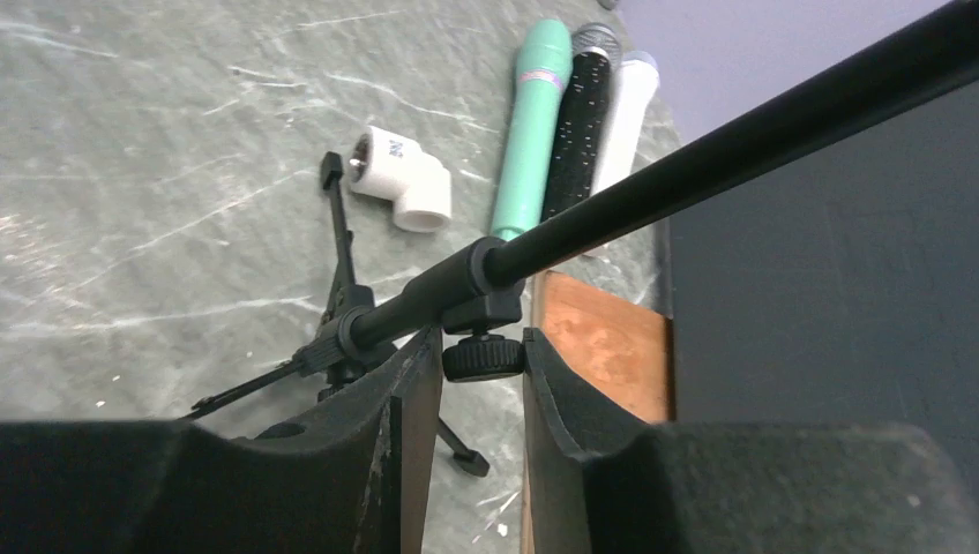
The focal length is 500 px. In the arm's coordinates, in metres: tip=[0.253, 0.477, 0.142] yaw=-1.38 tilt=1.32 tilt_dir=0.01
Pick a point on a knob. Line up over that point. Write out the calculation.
Knob: pixel (485, 358)
Where the gripper would land: (479, 337)
Error right in the picture ≈ -0.007 m
Error up in the picture ≈ -0.010 m
Picture right, in the arm's axes = (cos(yaw), sin(yaw)) = (cos(-1.38), sin(-1.38)) = (0.190, -0.982)
Picture up, in the arm's axes = (-sin(yaw), cos(yaw)) = (0.982, 0.190)
Move = error right * picture right + error up * picture up = -0.007 * (0.190, -0.982) + (-0.010) * (0.982, 0.190) = (-0.011, 0.005) m
Target = tip + move = (0.253, 0.477) + (-0.011, 0.005) = (0.242, 0.482) m
Length of the move = sqrt((-0.011)^2 + 0.005^2) = 0.012 m
Lined up to begin with (within 0.02 m)? 0.012 < 0.02, so yes
